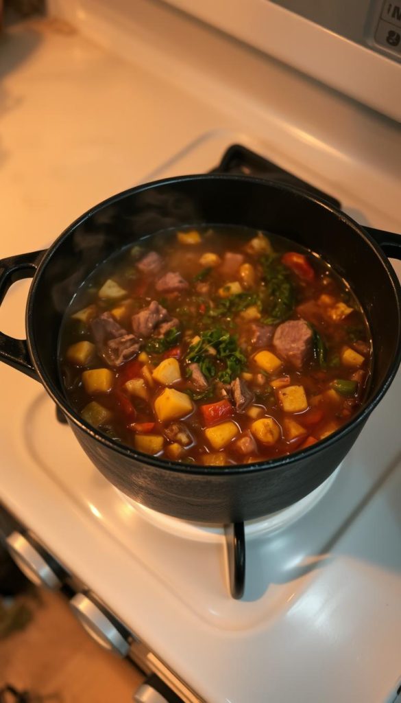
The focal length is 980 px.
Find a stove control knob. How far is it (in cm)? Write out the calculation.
Position in the image: (101, 624)
Opposite edges: (74, 596), (127, 652)
Apparent span = sqrt((127 - 74)**2 + (652 - 596)**2) = 77 px
Physical span ~ 5.1 cm
Depth = focal length * physical span / apparent span = 980 * 5.1 / 77 = 64.9 cm
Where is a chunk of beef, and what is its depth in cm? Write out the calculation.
Position in the image: (293, 342)
Opposite edges: (290, 320), (297, 368)
Apparent span = sqrt((297 - 290)**2 + (368 - 320)**2) = 49 px
Physical span ~ 3.2 cm
Depth = focal length * physical span / apparent span = 980 * 3.2 / 49 = 64.0 cm
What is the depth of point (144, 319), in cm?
66.6
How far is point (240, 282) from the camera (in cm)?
70.2
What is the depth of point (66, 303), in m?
0.677
